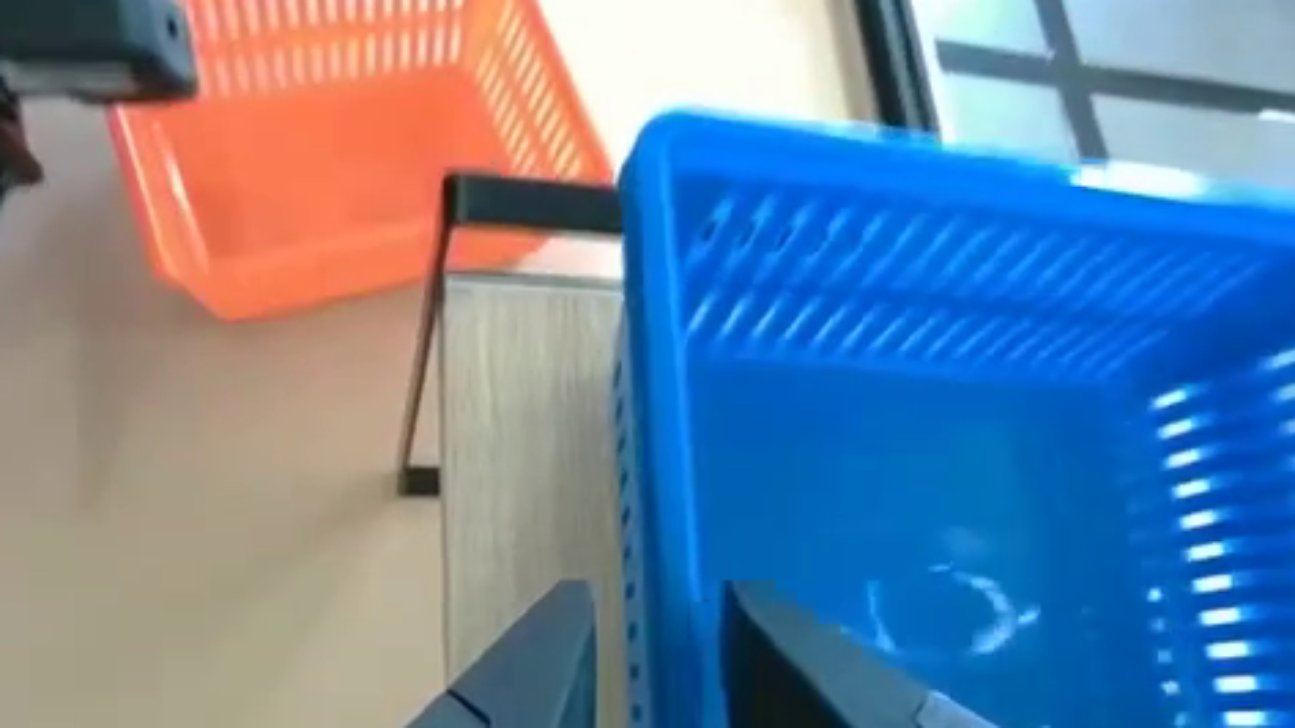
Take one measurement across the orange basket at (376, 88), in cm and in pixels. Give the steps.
Physical size ~ 15.1 cm
Edge pixels: (128, 174), (565, 73)
Apparent size = sqrt((565 - 128)**2 + (174 - 73)**2) = 449 px
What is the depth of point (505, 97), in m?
0.35
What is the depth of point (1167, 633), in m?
0.18
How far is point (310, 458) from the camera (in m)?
0.32
